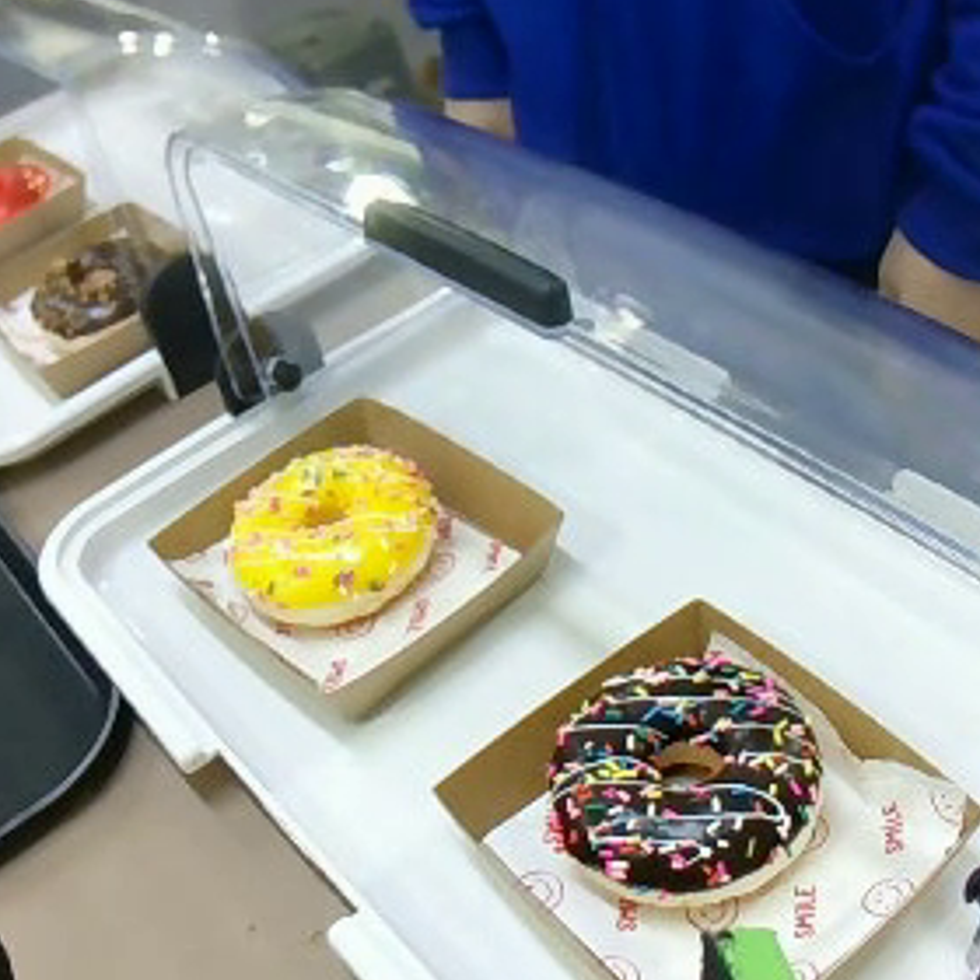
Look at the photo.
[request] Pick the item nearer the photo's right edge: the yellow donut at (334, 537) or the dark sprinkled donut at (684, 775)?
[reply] the dark sprinkled donut
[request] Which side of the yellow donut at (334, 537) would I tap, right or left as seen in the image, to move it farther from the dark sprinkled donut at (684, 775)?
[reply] right
